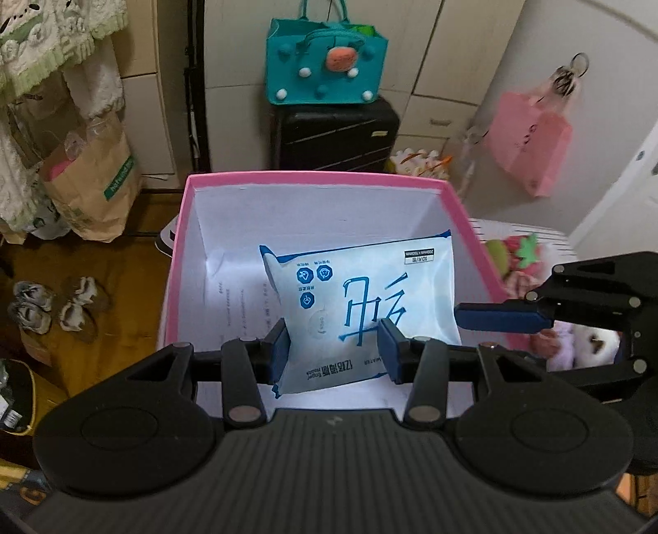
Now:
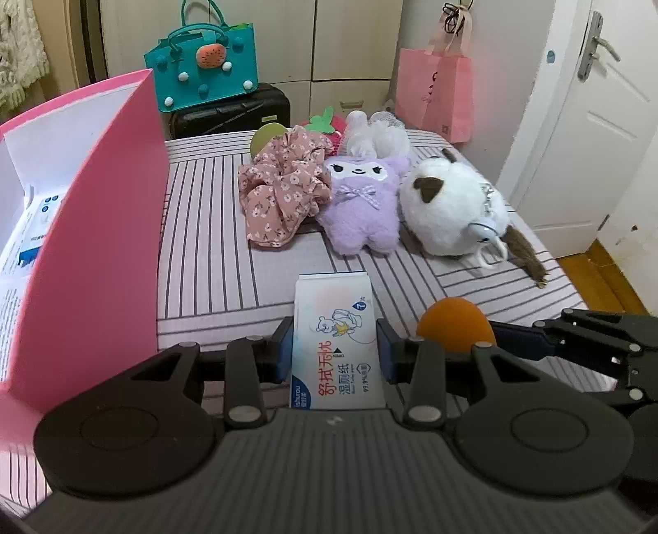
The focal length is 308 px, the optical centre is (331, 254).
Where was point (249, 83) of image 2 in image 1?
[369, 94]
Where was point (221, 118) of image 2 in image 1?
[334, 124]
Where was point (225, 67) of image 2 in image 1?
[351, 73]
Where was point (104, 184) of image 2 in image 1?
hidden
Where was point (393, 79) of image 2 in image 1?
[483, 107]
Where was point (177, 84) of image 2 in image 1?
[295, 78]
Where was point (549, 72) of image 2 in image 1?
[634, 166]
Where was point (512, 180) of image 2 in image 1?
[574, 241]
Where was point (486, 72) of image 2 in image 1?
[580, 144]
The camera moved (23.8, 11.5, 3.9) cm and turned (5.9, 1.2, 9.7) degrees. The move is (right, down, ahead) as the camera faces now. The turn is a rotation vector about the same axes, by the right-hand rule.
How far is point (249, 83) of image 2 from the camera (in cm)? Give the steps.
Match in image 1: (369, 94)
Lens distortion: too large to triangulate
Estimated depth: about 72.3 cm
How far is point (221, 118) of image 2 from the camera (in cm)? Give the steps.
Match in image 1: (334, 124)
Lens distortion: too large to triangulate
Estimated depth: about 72.7 cm
